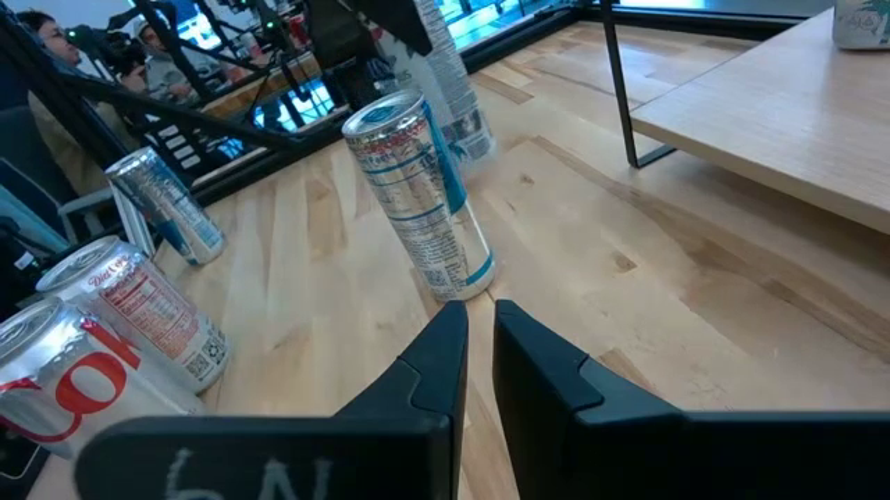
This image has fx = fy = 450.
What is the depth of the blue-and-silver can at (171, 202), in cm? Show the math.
True size: about 5.2 cm
Edges: (151, 222), (187, 189)
Size in the image = sqrt((187 - 151)^2 + (222 - 189)^2) = 49 px
Depth = focal length * true size / size in the image = 450 * 5.2 / 49 = 47.8 cm
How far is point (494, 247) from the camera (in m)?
0.314
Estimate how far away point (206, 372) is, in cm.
31.5
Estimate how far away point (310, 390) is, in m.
0.281
